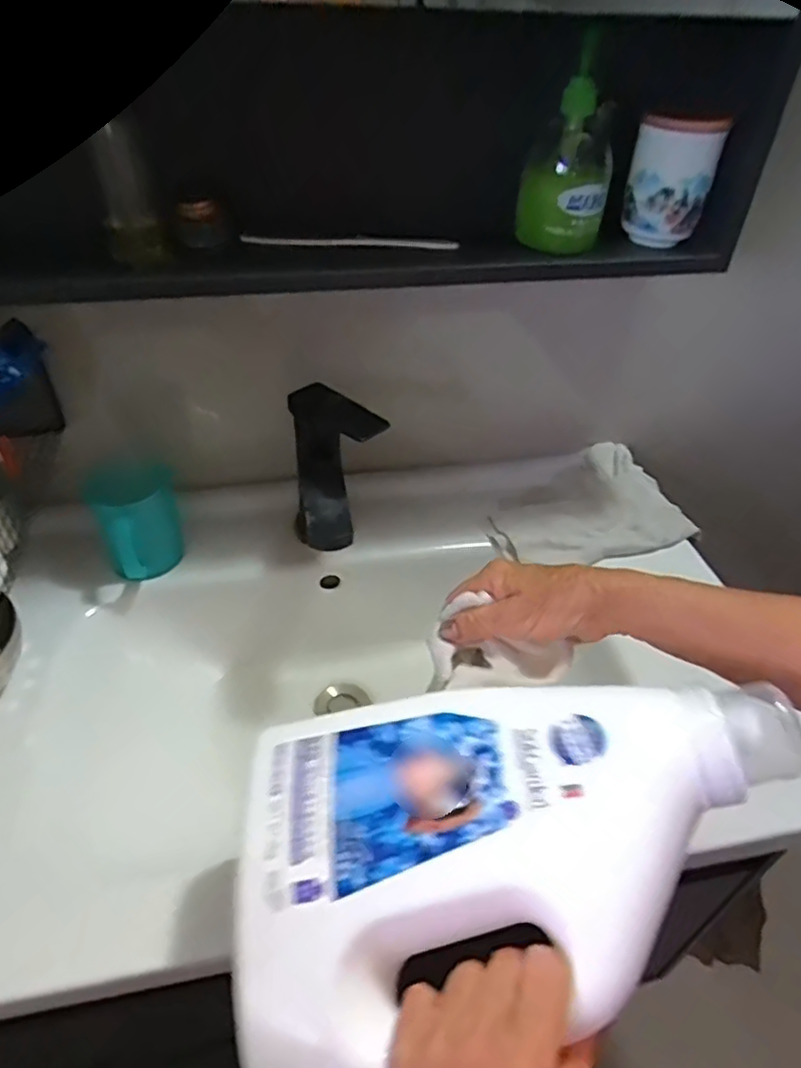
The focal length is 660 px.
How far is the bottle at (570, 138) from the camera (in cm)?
52.8
